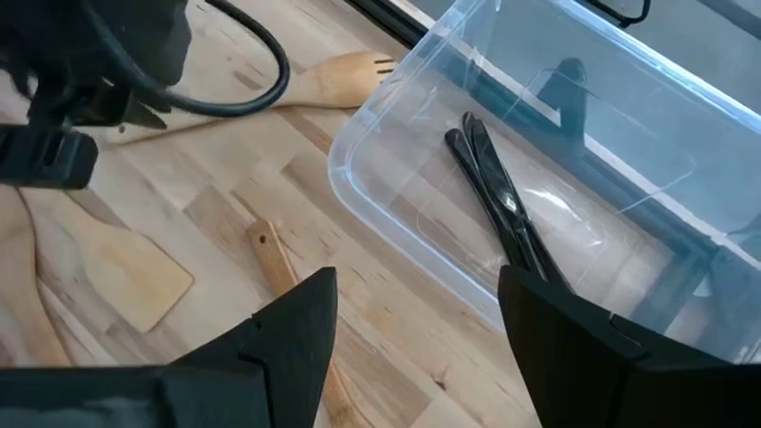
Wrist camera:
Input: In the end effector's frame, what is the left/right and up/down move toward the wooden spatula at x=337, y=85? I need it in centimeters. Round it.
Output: left: 6cm, then up: 4cm
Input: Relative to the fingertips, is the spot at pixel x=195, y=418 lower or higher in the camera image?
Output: lower
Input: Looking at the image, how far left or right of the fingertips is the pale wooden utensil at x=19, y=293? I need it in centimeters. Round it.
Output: left: 35cm
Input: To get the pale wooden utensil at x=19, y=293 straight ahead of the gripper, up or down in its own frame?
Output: down
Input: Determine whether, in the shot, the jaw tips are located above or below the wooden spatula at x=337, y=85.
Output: below
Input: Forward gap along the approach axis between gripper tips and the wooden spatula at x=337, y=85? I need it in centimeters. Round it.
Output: 31cm
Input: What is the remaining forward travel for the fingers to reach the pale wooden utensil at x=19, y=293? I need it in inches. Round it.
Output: 8in
